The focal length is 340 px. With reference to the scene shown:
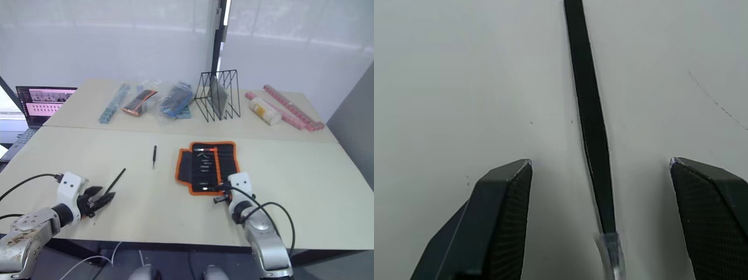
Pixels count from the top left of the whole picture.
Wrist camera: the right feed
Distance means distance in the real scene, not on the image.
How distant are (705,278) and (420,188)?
79 mm

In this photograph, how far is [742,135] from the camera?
0.111 m

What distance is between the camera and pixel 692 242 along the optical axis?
0.079m

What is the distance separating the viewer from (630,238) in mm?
93

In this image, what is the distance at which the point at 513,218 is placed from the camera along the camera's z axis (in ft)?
0.242

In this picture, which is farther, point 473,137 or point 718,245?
point 473,137

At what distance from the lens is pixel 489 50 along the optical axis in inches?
4.84

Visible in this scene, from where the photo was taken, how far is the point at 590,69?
11.7cm

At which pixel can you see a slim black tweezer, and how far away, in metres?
[589, 119], 0.108 metres

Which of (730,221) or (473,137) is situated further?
(473,137)

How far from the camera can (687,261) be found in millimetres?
90

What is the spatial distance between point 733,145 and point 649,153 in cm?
3.0

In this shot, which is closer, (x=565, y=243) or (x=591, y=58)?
(x=565, y=243)

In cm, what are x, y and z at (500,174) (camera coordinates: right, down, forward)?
(-1.4, 0.8, 7.8)

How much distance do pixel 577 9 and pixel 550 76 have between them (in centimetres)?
3.4

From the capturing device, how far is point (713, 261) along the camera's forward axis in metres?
0.070

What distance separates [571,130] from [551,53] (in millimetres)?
33

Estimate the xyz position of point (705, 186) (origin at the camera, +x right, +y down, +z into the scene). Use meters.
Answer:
(0.033, 0.011, 0.074)
